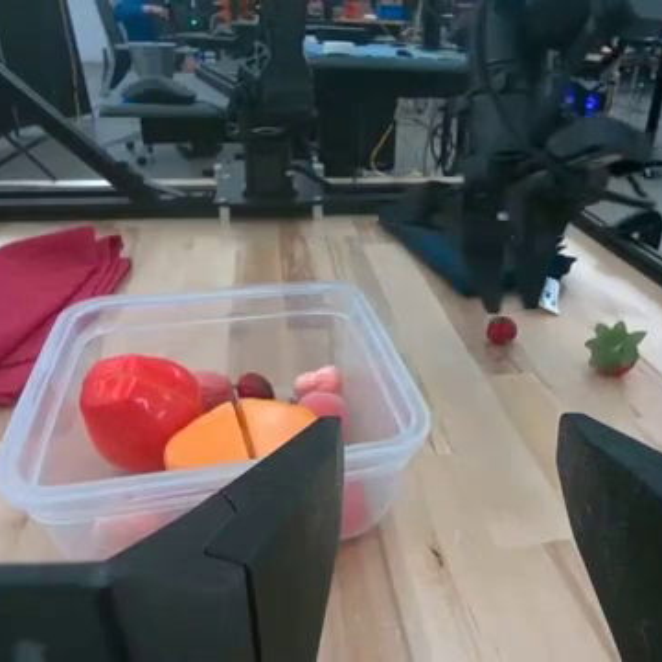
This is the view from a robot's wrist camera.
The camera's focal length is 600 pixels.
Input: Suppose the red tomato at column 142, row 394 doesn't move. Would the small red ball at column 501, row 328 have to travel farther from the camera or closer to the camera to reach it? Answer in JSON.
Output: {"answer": "closer"}
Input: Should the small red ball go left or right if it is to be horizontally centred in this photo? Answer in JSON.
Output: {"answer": "left"}
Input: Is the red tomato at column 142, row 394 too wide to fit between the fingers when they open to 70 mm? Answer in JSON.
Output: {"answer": false}
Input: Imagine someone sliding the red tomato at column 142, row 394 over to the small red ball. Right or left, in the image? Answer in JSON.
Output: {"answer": "right"}
